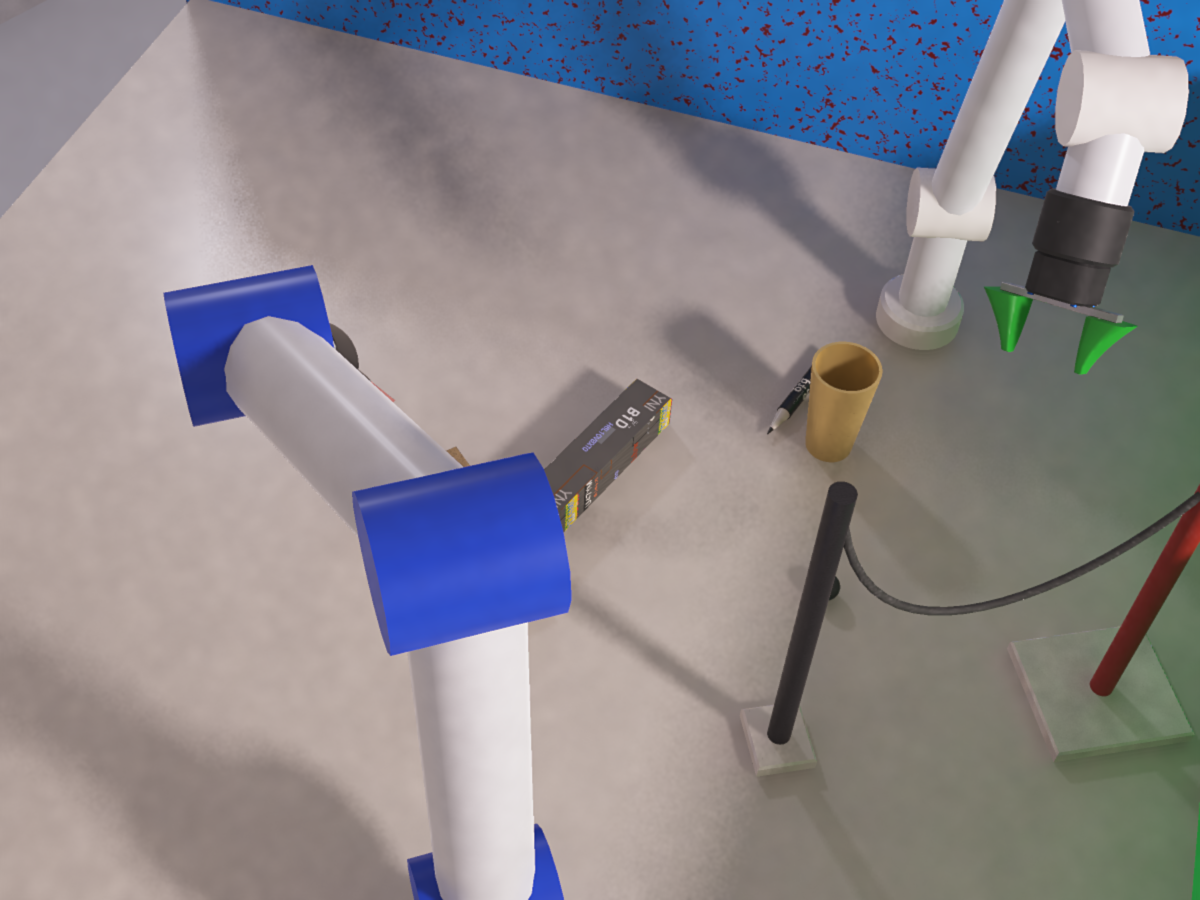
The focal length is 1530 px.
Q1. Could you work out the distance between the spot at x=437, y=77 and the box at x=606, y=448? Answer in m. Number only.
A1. 0.65

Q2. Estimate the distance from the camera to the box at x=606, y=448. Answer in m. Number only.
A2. 1.47

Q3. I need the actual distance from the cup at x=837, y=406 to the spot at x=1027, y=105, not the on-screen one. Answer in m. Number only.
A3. 0.49

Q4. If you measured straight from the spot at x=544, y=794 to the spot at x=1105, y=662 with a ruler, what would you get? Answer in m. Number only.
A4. 0.49

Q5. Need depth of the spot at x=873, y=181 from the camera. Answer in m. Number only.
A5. 1.79

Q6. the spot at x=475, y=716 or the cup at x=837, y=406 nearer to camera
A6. spot at x=475, y=716

